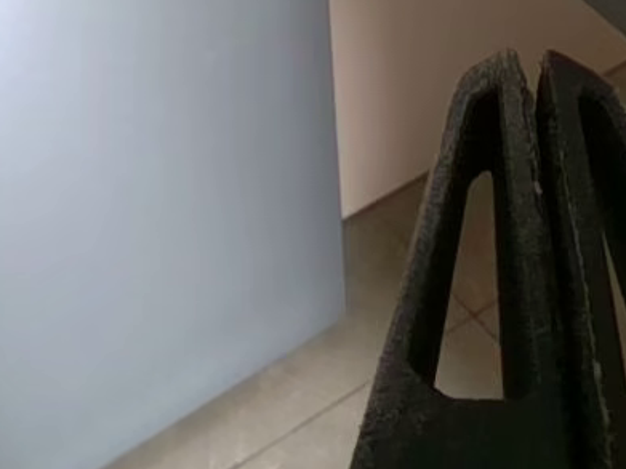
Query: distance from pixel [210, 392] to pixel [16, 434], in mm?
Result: 226
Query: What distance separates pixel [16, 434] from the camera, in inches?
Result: 41.9
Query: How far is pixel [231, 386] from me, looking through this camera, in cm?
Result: 123.2
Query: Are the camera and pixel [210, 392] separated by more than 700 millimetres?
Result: yes
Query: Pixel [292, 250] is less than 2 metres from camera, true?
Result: yes
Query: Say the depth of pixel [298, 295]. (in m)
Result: 1.191
